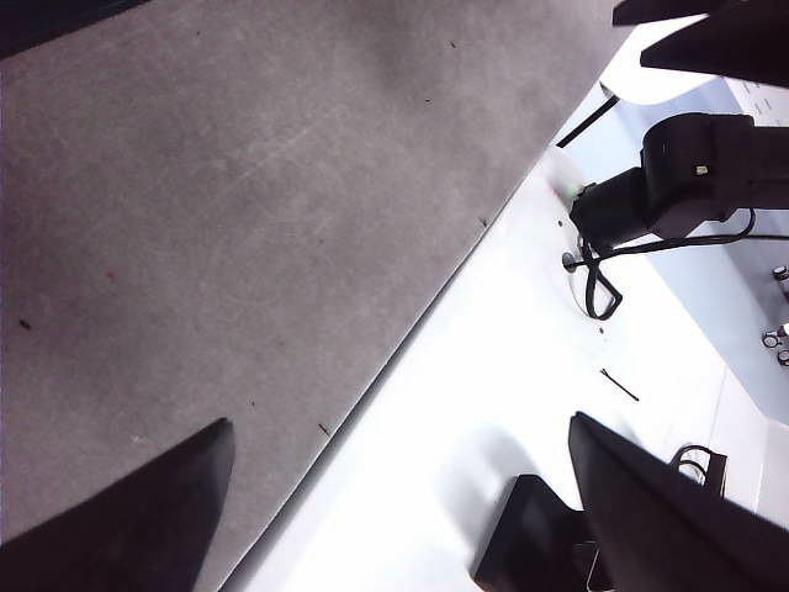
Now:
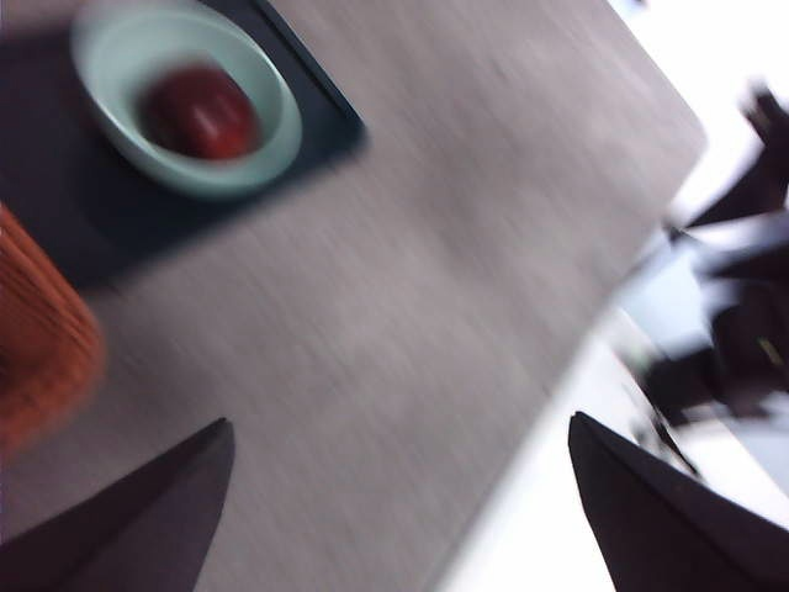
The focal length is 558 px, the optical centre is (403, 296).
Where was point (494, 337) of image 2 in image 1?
[430, 165]
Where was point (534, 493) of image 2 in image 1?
[470, 319]
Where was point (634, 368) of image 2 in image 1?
[566, 203]
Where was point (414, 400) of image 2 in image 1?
[348, 225]
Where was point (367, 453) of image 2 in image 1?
[299, 276]
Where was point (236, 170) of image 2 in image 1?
out of view
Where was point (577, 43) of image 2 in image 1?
out of view
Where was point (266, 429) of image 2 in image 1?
[183, 247]
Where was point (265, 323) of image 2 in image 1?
[170, 130]
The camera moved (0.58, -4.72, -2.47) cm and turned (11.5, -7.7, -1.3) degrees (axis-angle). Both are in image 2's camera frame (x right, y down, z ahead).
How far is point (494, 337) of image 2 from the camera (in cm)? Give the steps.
Same point in image 1: (430, 165)
Lens distortion: small
Without the rotation = (430, 165) rotated by (-11.5, 7.7, 1.3) degrees = (506, 280)
Parallax in y = 280 - 337 = -57 px
Pixels from centre = 280 - 296 = -16 px
Depth = (focal length × move down - pixels from centre × move ahead) / parallax = (558 × (-4.72) - (-16) × (-2.47)) / (-57) = (-2633.76 - 39.52) / (-57) = -2673.28 / (-57) = 46.9 cm
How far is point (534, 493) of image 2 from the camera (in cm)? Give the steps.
Same point in image 1: (470, 319)
Lens distortion: small
Without the rotation = (470, 319) rotated by (-11.5, 7.7, 1.3) degrees = (549, 438)
Parallax in y = 438 - 493 = -55 px
Pixels from centre = 438 - 296 = 142 px
Depth = (focal length × move down - pixels from centre × move ahead) / parallax = (558 × (-4.72) - 142 × (-2.47)) / (-55) = (-2633.76 - (-350.74)) / (-55) = -2283.02 / (-55) = 41.5 cm
